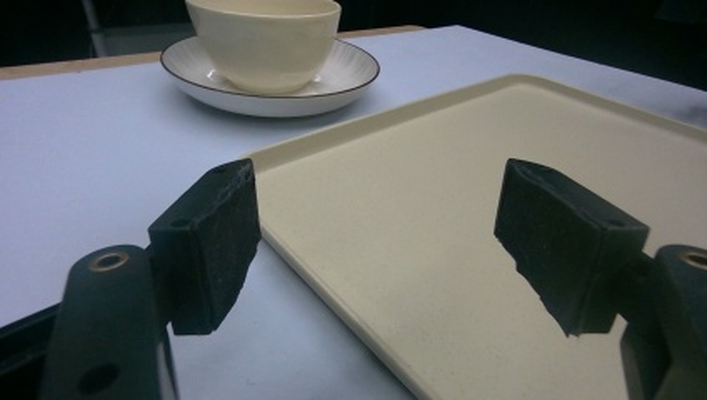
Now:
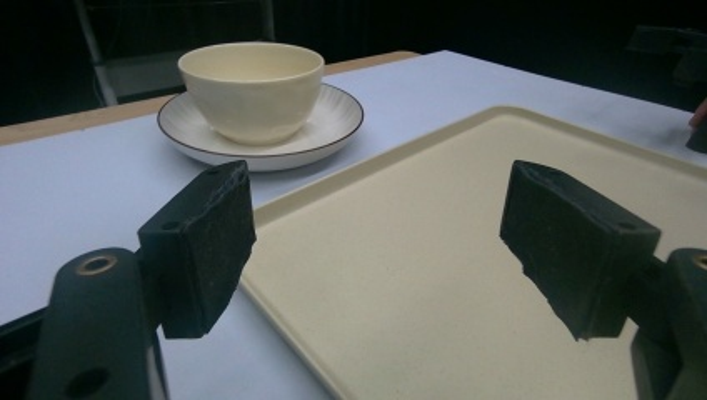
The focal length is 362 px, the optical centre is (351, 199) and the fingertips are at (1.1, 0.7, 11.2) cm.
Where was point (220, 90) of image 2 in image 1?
[230, 26]
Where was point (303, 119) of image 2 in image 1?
[315, 70]
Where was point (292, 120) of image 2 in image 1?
[304, 68]
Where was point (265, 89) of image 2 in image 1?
[278, 26]
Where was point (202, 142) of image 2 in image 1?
[208, 84]
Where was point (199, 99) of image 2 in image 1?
[205, 39]
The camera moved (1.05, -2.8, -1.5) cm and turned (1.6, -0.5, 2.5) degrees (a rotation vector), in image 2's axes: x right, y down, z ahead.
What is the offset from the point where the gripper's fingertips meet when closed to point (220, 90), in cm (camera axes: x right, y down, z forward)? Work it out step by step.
In image 1: (230, 26)
Lens distortion: small
Without the rotation = (230, 26) rotated by (-1.6, 0.5, -2.5) degrees = (228, 44)
Parallax in y = 44 - 90 = -46 px
Pixels from centre = 44 - 199 = -155 px
Depth = (focal length · move down - pixels from centre · move ahead) / parallax = (362 · (-2.8) - (-155) · (-1.5)) / (-46) = (-1013.6 - 232.5) / (-46) = -1246.1 / (-46) = 27.1 cm
Right of the camera = (x - centre x) · depth / focal length = (220 - 351) · 27.1 / 362 = -9.8 cm
Down from the camera = (y - centre y) · depth / focal length = (90 - 199) · 27.1 / 362 = -8.2 cm
From the fingertips = (right, down, depth) - fingertips = (-9.8, -8.2, 27.1) - (1.1, 0.7, 11.2) = (-10.9, -8.9, 15.9) cm
Between the fingers? no
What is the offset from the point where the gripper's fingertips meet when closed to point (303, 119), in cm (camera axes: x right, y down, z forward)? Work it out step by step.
In image 1: (315, 70)
Lens distortion: small
Without the rotation = (315, 70) rotated by (-1.6, 0.5, -2.5) degrees = (313, 83)
Parallax in y = 83 - 119 = -36 px
Pixels from centre = 83 - 199 = -116 px
Depth = (focal length · move down - pixels from centre · move ahead) / parallax = (362 · (-2.8) - (-116) · (-1.5)) / (-36) = (-1013.6 - 174) / (-36) = -1187.6 / (-36) = 33.0 cm
Right of the camera = (x - centre x) · depth / focal length = (303 - 351) · 33.0 / 362 = -4.4 cm
Down from the camera = (y - centre y) · depth / focal length = (119 - 199) · 33.0 / 362 = -7.3 cm
From the fingertips = (right, down, depth) - fingertips = (-4.4, -7.3, 33.0) - (1.1, 0.7, 11.2) = (-5.5, -8.0, 21.8) cm
Between the fingers? no
